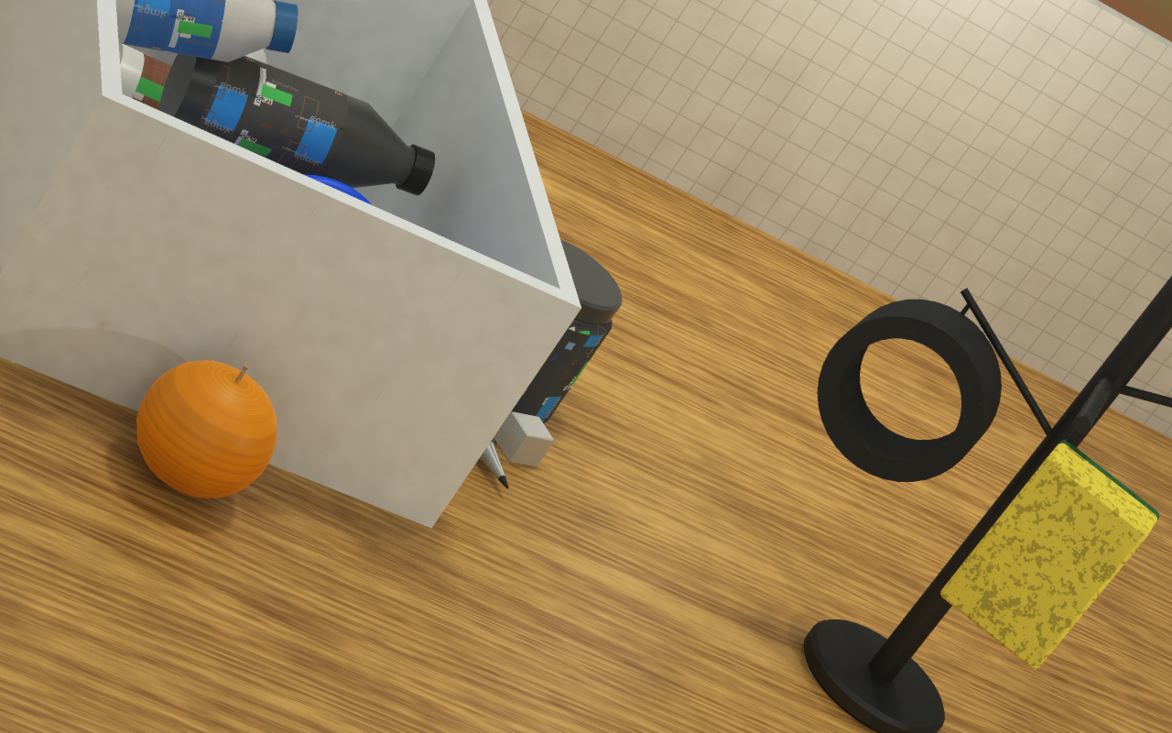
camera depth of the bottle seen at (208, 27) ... 172cm
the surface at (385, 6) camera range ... 195cm
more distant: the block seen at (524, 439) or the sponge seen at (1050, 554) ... the block
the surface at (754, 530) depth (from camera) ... 195cm
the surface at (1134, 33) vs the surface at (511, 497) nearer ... the surface at (511, 497)
